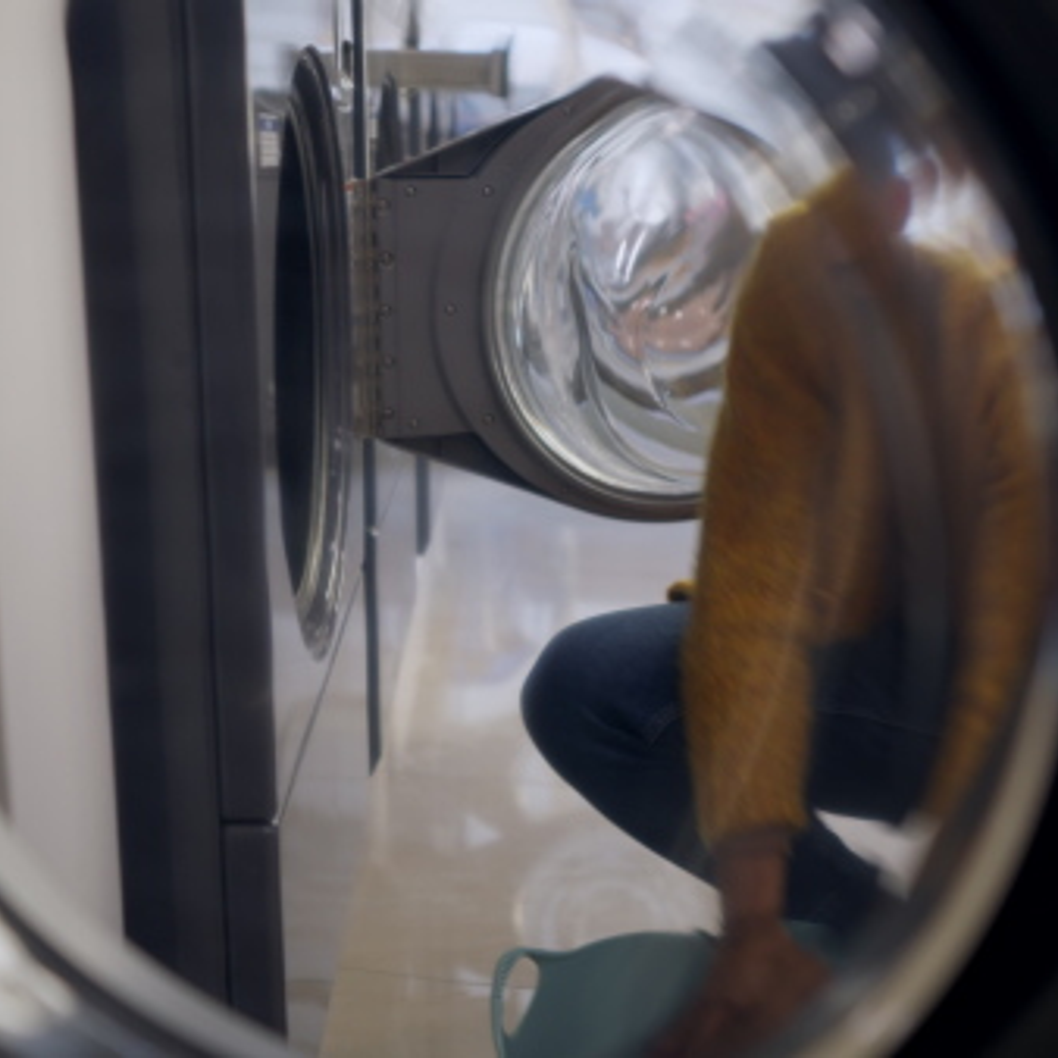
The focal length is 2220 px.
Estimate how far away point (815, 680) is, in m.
1.828
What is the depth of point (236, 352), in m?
2.096
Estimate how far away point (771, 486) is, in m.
1.829
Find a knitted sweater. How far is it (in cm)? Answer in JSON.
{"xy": [846, 489], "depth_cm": 175.9}
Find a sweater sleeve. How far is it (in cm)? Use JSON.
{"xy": [759, 561], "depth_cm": 184.1}
